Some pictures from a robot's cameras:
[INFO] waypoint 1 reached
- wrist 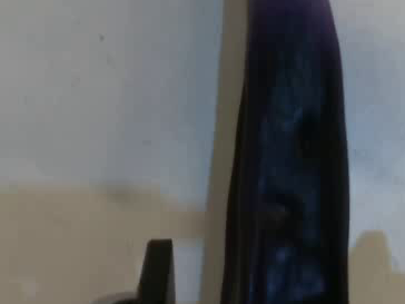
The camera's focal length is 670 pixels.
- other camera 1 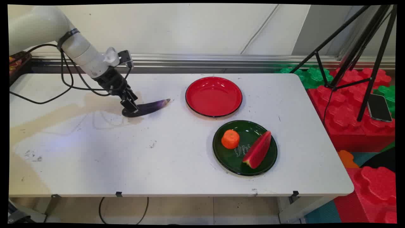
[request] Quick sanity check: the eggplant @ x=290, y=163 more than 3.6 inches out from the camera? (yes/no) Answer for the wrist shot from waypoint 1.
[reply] Yes
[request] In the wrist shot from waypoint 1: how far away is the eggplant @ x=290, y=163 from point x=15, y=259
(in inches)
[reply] 4.0
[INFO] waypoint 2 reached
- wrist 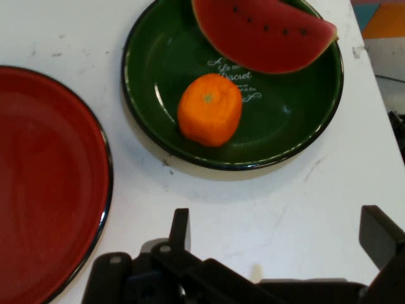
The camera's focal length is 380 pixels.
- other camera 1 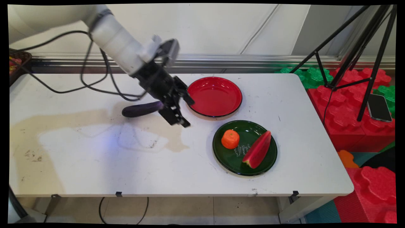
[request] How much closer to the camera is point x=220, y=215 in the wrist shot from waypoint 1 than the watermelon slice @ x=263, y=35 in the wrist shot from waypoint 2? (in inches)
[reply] 5.4
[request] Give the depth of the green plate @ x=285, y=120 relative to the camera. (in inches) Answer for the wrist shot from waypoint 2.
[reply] 15.6
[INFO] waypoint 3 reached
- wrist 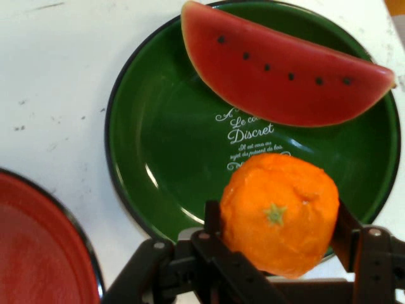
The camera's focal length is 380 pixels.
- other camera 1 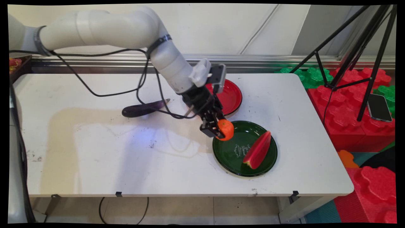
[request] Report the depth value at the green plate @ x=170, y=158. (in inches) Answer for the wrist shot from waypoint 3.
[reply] 12.4
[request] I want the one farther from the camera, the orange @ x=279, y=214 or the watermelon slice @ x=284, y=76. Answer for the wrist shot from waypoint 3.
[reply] watermelon slice
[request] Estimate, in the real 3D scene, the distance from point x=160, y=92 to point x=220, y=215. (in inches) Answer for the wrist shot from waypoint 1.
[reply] 1.9
